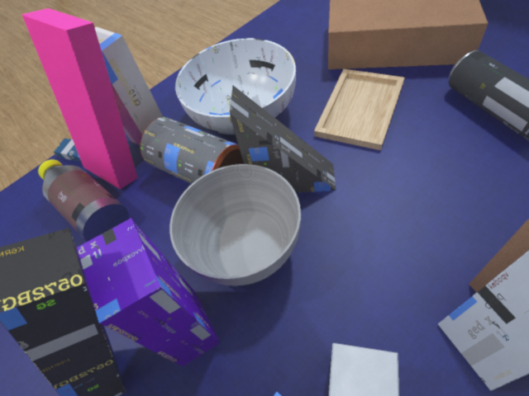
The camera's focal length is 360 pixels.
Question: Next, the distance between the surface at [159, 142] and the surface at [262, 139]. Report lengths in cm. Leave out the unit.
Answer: 14.3

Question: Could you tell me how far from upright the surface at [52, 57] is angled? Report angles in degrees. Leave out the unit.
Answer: 16

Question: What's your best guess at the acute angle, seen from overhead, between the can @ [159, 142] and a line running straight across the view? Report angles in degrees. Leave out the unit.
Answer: 32

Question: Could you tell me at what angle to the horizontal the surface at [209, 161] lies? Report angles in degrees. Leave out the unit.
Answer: 26

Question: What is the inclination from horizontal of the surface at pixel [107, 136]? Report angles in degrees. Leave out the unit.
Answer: 90

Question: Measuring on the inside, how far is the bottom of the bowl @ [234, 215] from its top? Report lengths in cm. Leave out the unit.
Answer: 6.0

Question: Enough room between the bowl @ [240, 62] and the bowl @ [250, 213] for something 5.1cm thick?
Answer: Yep.

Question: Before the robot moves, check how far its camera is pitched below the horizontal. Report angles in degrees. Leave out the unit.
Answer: 55

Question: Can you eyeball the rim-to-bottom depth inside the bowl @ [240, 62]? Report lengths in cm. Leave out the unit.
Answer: 6.6

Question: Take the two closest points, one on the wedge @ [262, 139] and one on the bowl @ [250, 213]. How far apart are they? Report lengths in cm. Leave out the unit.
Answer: 0.7

